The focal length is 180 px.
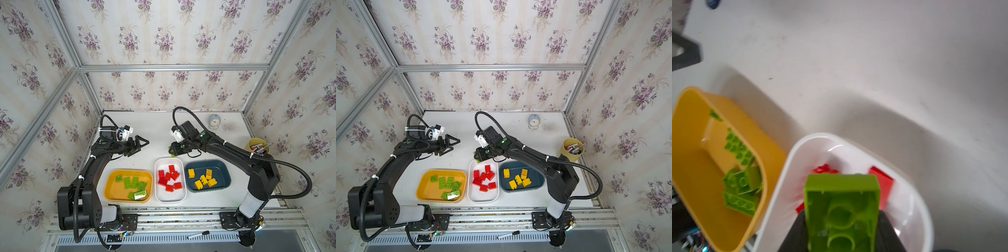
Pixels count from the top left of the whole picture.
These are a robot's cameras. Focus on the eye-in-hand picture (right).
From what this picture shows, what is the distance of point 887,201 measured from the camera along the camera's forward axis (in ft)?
0.758

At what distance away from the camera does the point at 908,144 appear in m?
0.225

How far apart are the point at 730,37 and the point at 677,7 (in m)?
0.230

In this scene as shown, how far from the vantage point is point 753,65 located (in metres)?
0.329

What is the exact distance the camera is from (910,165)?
0.225 m

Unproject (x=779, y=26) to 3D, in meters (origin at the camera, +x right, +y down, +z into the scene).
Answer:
(-0.102, -0.159, 0.302)

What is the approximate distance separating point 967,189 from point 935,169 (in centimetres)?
3.5

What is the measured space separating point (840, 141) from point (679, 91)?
0.457 metres

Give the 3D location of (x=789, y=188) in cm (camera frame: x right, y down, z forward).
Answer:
(-6.6, 7.7, 24.9)

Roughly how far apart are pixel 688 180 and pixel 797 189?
0.734 ft

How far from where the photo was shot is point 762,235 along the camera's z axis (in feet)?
0.804

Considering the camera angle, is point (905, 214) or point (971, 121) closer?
point (971, 121)

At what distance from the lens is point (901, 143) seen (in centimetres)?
22.9

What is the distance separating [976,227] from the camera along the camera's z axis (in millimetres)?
201

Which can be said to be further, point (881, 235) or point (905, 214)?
point (905, 214)

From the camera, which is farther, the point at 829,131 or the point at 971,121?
the point at 829,131

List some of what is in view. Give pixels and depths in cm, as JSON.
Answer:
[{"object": "glossy lime oblong brick", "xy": [842, 199], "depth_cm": 8.1}]

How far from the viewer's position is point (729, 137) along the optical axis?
1.101 feet
